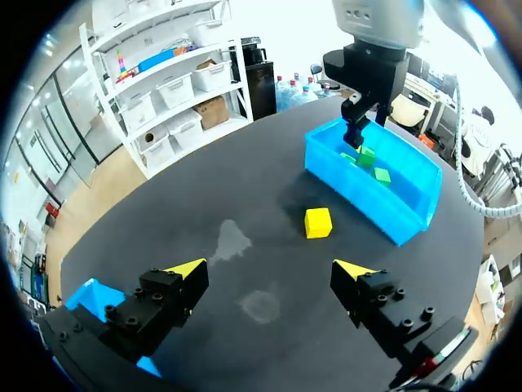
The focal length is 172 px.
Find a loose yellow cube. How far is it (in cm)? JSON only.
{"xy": [318, 223], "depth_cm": 21.2}
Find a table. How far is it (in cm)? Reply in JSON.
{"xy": [164, 197], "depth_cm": 29.9}
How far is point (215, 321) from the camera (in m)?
0.17
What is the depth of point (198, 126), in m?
1.28
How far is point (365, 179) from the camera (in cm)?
20.1
